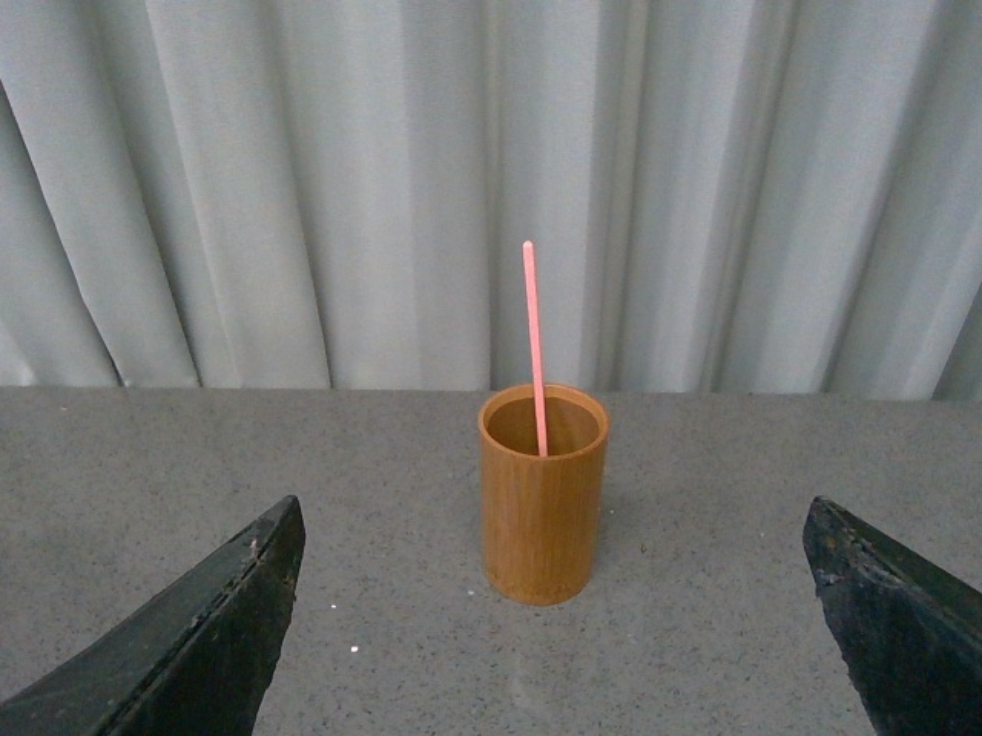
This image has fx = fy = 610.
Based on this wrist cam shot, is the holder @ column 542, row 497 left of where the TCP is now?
No.
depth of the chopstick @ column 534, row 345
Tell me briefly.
Close to 41.0 centimeters.
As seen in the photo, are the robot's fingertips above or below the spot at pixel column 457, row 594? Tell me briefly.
In the photo, the robot's fingertips are above the spot at pixel column 457, row 594.
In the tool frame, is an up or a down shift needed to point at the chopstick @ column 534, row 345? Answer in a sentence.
Move down.
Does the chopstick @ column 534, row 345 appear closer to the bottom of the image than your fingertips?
No.
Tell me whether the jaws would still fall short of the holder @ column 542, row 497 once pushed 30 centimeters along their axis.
No.
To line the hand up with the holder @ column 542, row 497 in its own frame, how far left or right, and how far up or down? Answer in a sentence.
The gripper should go 2.1 centimeters to the right and 17.5 centimeters down.
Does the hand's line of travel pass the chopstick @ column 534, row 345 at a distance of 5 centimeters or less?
No.
